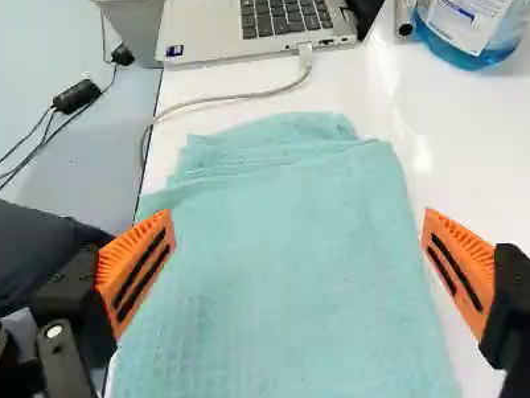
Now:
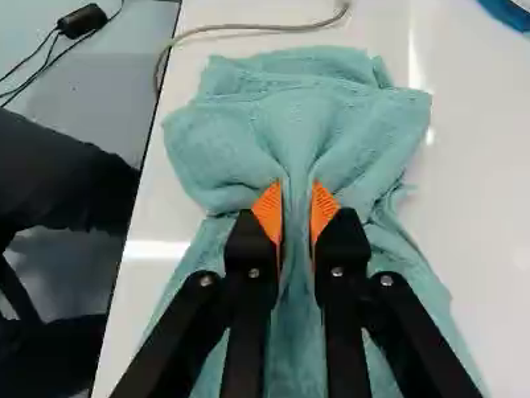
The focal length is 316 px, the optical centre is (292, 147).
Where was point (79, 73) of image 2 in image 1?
[75, 146]
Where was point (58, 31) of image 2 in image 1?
[54, 108]
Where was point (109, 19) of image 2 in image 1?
[101, 92]
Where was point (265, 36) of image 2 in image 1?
[237, 104]
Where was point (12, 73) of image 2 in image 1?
[10, 154]
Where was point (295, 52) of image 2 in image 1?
[266, 116]
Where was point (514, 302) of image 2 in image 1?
hidden
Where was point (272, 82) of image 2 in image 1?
[247, 147]
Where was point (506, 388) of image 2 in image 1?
out of view
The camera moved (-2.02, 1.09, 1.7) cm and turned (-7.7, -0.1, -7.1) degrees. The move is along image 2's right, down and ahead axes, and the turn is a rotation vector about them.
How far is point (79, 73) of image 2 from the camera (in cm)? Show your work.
Match in image 1: (75, 146)
Lens distortion: small
Without the rotation = (75, 146) rotated by (7.7, 0.1, 7.1) degrees = (77, 76)
Disparity in y = 76 − 73 = 3 px, too small to triangulate
Depth by eye ≈ 125.5 cm
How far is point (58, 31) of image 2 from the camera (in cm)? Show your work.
Match in image 1: (54, 108)
Lens distortion: small
Without the rotation = (54, 108) rotated by (7.7, 0.1, 7.1) degrees = (57, 34)
Disparity in y = 34 − 31 = 3 px, too small to triangulate
Depth by eye ≈ 135.6 cm
